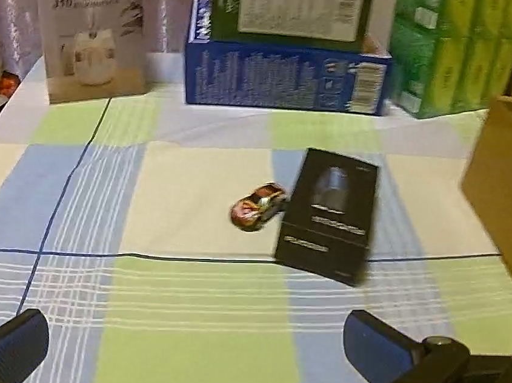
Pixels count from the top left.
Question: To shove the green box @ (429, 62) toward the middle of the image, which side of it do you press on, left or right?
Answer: right

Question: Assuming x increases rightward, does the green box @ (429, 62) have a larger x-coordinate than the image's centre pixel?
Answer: yes

